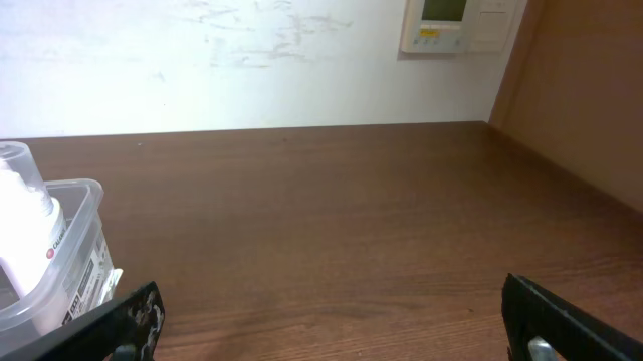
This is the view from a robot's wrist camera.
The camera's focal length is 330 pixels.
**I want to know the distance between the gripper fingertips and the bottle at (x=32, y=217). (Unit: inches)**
approximately 8.3 in

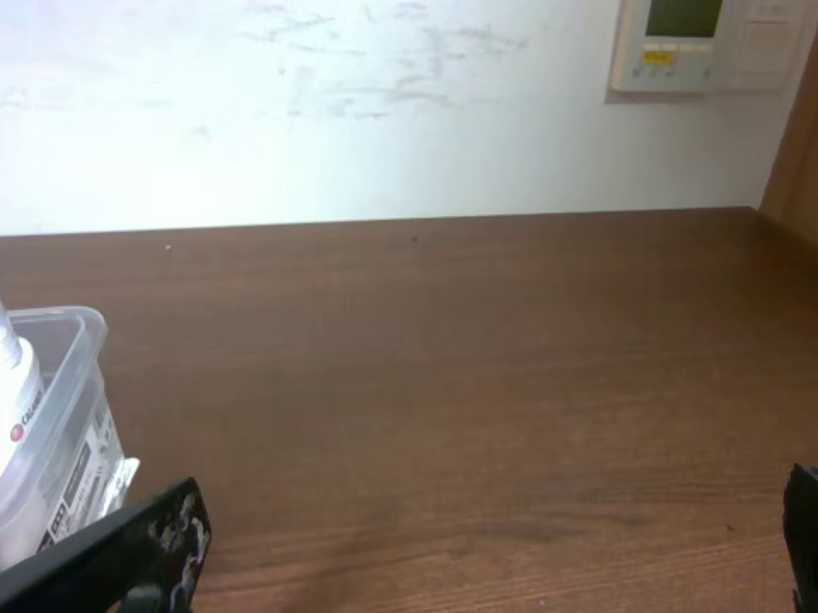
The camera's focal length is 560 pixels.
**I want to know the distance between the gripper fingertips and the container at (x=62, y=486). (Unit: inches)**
approximately 8.1 in

